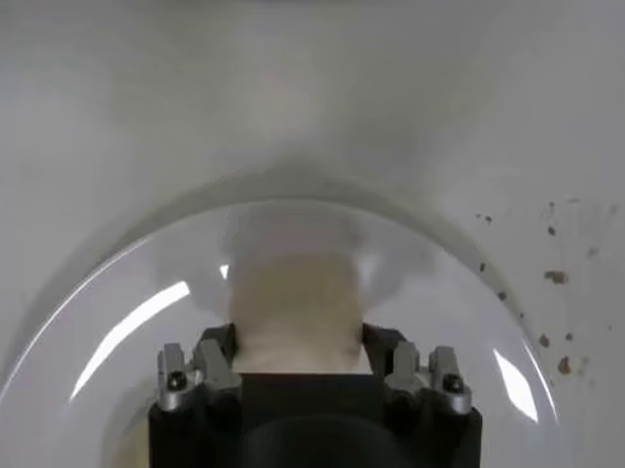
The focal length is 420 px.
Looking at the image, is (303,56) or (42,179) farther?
(303,56)

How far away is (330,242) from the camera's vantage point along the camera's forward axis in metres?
0.23

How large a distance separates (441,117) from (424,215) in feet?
0.21

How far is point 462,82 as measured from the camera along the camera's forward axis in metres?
0.28

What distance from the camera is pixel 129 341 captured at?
0.707 ft

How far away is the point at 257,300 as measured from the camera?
22.0 cm

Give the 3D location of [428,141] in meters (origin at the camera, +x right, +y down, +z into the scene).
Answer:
(0.072, -0.058, 0.268)

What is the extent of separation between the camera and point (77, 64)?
0.779 ft

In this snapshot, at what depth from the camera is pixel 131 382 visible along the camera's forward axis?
0.714ft

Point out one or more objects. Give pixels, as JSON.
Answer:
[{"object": "bun", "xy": [295, 312]}]

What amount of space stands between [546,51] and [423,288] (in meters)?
0.18

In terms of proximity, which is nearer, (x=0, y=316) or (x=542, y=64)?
(x=0, y=316)

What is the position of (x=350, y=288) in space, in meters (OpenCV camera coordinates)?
(0.021, 0.030, 0.234)

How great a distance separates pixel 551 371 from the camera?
271mm

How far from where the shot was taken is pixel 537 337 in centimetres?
27.2

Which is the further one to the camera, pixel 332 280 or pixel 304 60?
pixel 304 60

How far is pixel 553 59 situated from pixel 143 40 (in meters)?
0.26

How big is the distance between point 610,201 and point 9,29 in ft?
1.28
